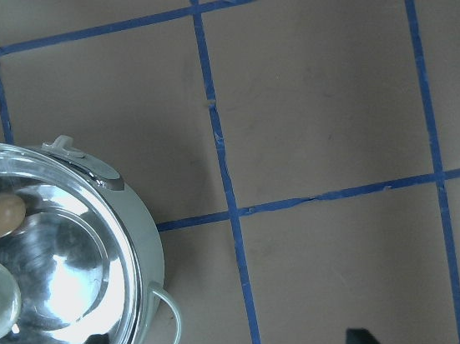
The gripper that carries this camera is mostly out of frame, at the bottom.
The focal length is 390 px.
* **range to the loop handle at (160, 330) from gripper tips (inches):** 12.5
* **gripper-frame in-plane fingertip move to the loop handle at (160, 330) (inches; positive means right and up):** -2.2, -5.0
